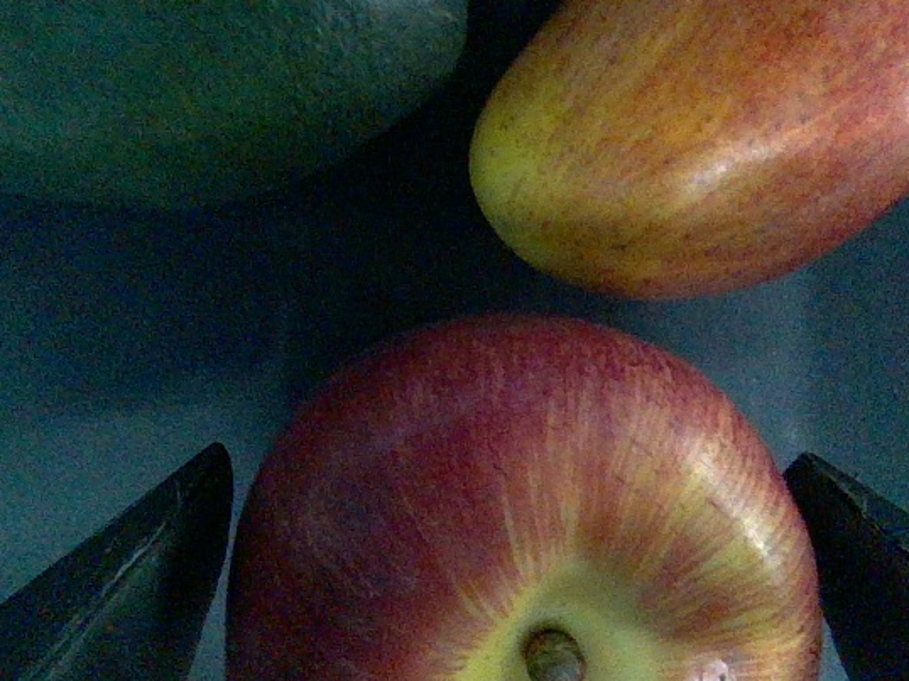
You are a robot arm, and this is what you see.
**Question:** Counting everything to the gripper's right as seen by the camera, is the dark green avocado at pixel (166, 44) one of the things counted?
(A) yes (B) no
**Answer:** B

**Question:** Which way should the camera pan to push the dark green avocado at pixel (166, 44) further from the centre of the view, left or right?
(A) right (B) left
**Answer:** A

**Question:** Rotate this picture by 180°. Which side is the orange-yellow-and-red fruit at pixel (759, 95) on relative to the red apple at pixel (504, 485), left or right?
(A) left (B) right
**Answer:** A

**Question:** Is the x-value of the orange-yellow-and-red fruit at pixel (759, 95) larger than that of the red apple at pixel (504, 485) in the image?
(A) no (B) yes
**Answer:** B

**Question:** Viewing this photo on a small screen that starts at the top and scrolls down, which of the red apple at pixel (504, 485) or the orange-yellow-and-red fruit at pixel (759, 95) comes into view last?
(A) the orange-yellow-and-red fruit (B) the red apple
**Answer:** B

